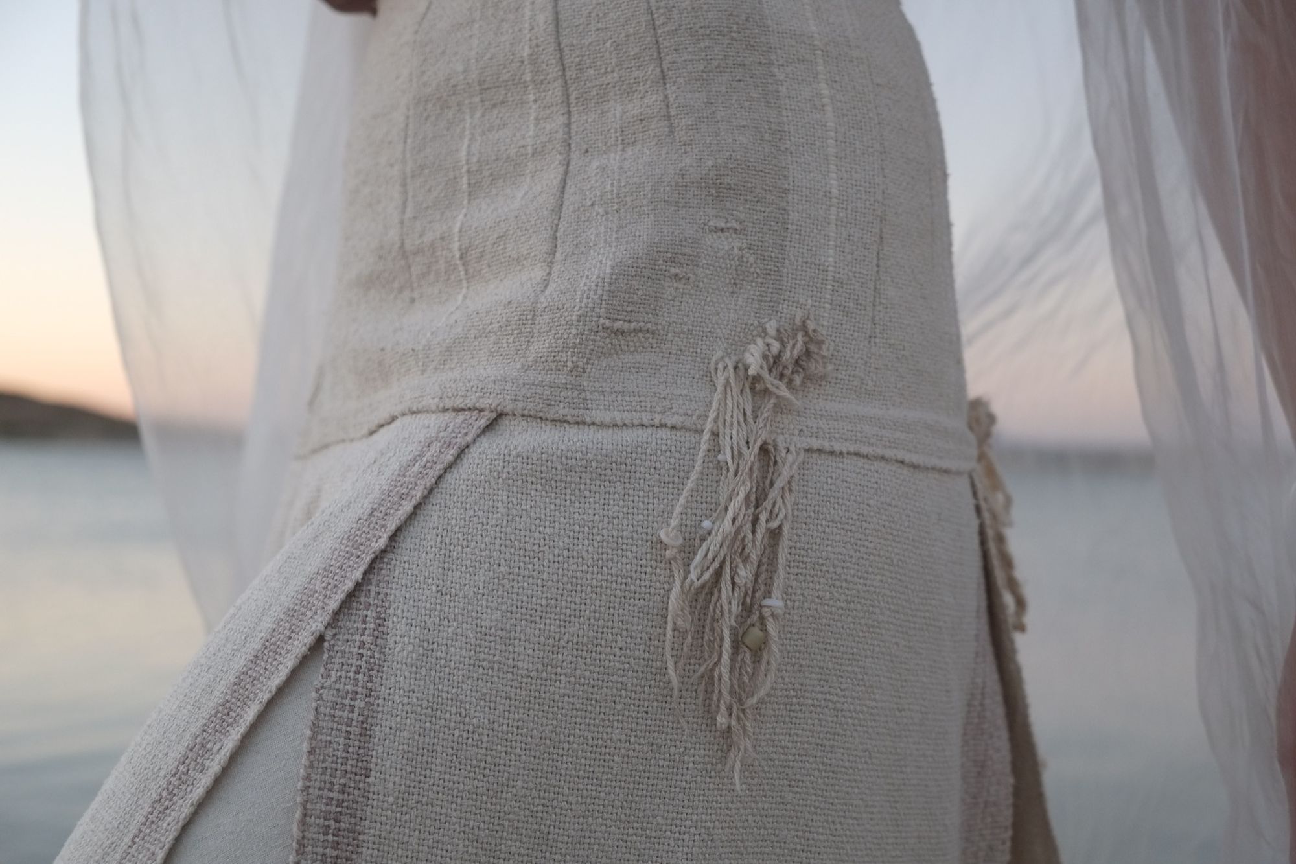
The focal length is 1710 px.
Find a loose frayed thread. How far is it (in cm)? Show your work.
Pixel: (741, 531)
Edge pixels: (733, 780), (768, 325)
Apparent span = sqrt((768 - 733)^2 + (780 - 325)^2) = 456 px
Actual span ≈ 23.0 cm
Depth = focal length * actual span / apparent span = 1710 * 23.0 / 456 = 86.2 cm
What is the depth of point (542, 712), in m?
0.822
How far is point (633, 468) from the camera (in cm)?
86.3
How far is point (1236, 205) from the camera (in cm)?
102.5
